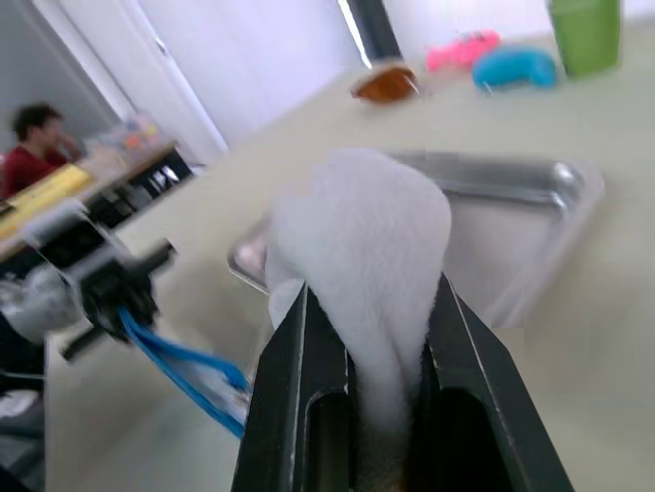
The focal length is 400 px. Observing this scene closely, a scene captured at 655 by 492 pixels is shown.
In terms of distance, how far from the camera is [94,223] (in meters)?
0.34

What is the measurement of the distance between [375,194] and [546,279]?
220 millimetres

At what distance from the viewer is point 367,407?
0.06 metres

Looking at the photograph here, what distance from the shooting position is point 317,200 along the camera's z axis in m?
0.08

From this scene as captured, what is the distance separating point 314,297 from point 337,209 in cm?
1.6

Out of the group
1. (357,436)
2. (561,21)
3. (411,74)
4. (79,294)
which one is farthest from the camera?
(411,74)

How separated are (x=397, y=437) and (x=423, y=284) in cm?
2.4

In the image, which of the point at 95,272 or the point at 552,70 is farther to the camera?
the point at 552,70

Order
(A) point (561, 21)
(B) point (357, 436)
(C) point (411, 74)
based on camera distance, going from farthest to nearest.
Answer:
(C) point (411, 74) → (A) point (561, 21) → (B) point (357, 436)

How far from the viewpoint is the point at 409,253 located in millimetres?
67

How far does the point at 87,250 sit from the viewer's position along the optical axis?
0.34 metres

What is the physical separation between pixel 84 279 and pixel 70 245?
0.102 ft

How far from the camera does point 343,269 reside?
64 millimetres

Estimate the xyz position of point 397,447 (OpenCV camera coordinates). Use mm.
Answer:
(11, 32, 63)

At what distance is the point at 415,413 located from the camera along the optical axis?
6.2 cm

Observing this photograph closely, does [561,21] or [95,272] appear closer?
[95,272]

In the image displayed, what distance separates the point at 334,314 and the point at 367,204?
0.84 inches

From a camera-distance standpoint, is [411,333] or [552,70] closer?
[411,333]

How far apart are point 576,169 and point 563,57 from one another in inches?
9.61

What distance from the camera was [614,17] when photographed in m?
0.43

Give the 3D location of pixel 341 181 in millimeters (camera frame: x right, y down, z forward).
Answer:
(3, -12, 80)

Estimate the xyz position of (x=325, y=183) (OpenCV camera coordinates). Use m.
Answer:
(0.000, -0.012, 0.080)

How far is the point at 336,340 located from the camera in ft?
0.20
